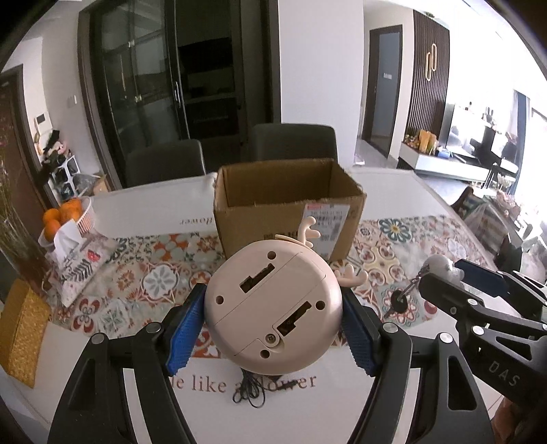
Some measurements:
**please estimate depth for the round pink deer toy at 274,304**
Approximately 9.2 cm

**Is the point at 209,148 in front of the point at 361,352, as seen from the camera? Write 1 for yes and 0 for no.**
0

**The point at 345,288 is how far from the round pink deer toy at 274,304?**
Approximately 3.9 cm

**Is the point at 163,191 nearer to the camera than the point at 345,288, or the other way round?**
The point at 345,288

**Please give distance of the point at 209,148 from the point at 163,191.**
Approximately 246.8 cm

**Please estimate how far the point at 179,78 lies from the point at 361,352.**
Approximately 170.1 cm

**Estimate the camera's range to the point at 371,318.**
Approximately 8.0 cm

